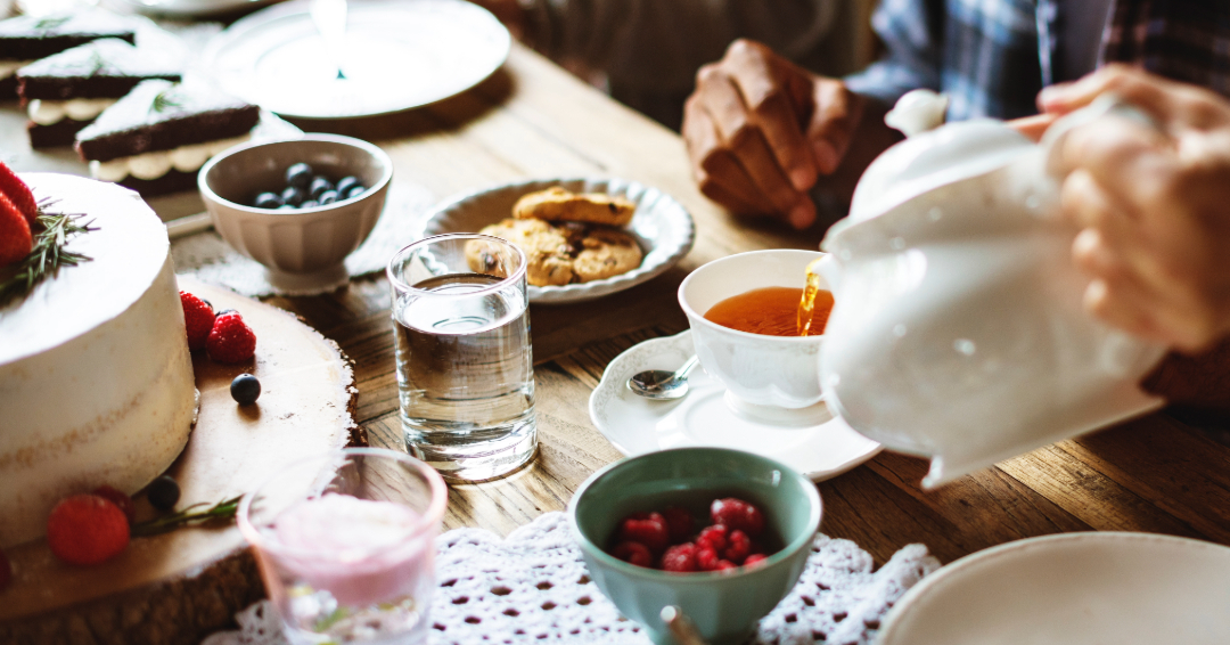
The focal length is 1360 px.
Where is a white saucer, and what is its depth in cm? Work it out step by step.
Position in the image: (715, 417)
Edge pixels: (597, 388), (875, 455)
Span in the image = sqrt((875 - 597)^2 + (455 - 388)^2) = 286 px
Actual span ≈ 14.6 cm
Distance from the camera = focal length * actual span / span in the image = 1360 * 14.6 / 286 = 69.4 cm
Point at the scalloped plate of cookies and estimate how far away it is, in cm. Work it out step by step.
Position in the image: (577, 233)
Edge pixels: (429, 218), (690, 243)
Span in the image = sqrt((690 - 429)^2 + (243 - 218)^2) = 262 px
Actual span ≈ 16.7 cm
Distance from the camera = focal length * actual span / span in the image = 1360 * 16.7 / 262 = 86.7 cm
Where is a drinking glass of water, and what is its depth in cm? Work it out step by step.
Position in the image: (465, 354)
Edge pixels: (452, 234), (477, 480)
Span in the image = sqrt((477 - 452)^2 + (480 - 234)^2) = 247 px
Actual span ≈ 12.4 cm
Distance from the camera = focal length * actual span / span in the image = 1360 * 12.4 / 247 = 68.3 cm
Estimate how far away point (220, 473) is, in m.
0.65
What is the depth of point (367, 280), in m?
0.87
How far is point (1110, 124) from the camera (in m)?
0.47
